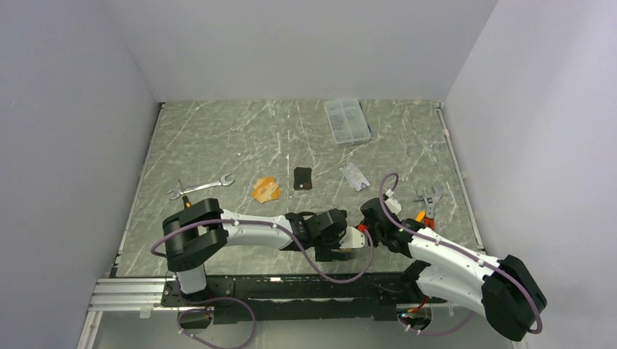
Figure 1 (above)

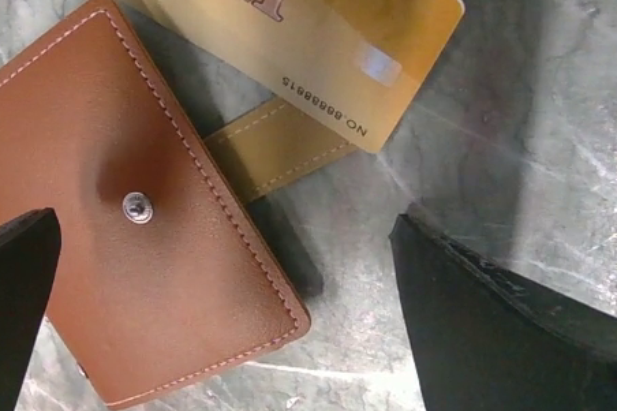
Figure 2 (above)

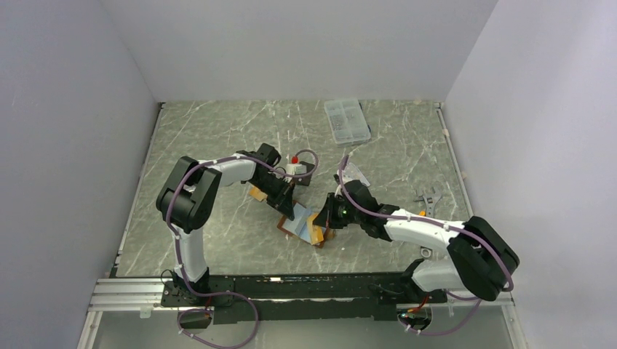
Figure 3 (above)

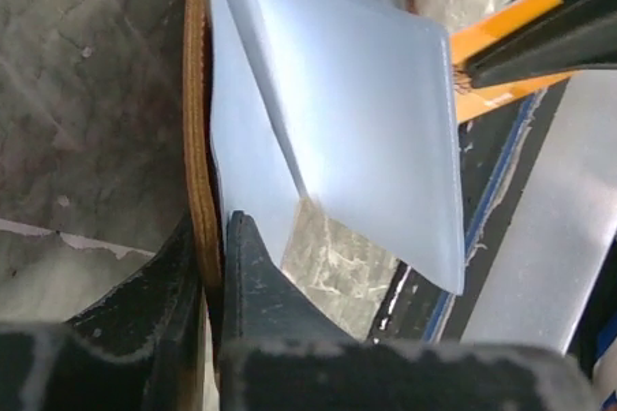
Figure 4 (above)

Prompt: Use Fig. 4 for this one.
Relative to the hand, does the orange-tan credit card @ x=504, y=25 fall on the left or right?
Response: right

